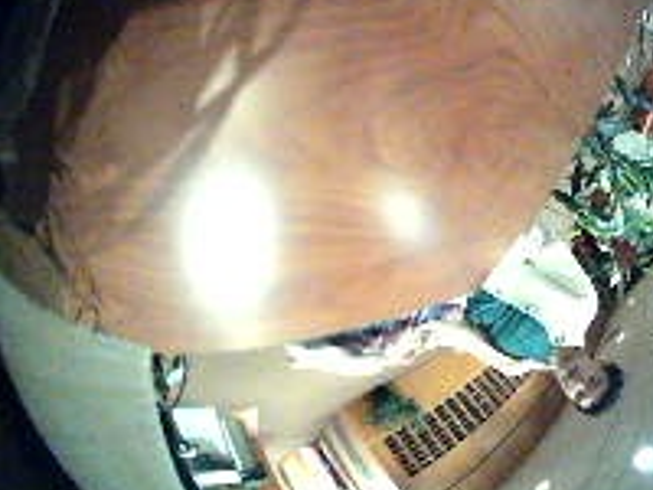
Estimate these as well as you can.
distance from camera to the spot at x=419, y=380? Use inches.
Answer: Around 163.0 in.
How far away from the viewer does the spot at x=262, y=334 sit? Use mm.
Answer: Around 195 mm.
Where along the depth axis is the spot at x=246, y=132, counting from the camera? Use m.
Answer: Around 0.092 m.
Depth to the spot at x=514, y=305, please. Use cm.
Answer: Around 58.9 cm.
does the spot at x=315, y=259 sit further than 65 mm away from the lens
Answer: Yes.
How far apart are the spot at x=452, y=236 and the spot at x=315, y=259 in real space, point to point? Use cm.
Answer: Around 12.4 cm.
